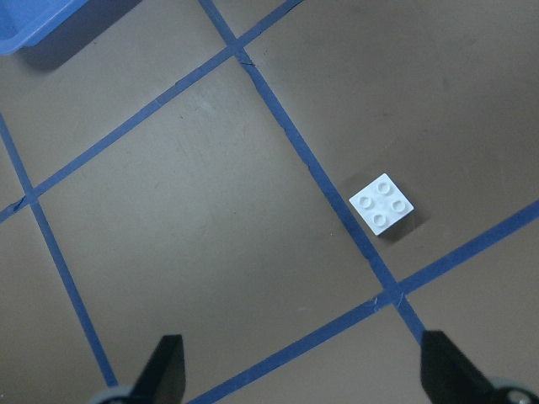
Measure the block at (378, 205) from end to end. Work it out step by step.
Actual size ≈ 3.2 cm
Opposite edges: (362, 218), (399, 190)
Size in the image = √((399 − 362)² + (218 − 190)²) = 46 px
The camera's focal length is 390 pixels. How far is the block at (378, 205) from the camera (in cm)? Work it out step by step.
Depth = focal length × actual size / size in the image = 390 × 3.2 / 46 = 27.1 cm
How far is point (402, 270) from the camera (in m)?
0.283
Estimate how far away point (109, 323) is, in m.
0.338
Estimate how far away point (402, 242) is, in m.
0.285
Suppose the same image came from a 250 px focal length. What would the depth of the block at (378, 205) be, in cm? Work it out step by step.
Depth = focal length × actual size / size in the image = 250 × 3.2 / 46 = 17.4 cm
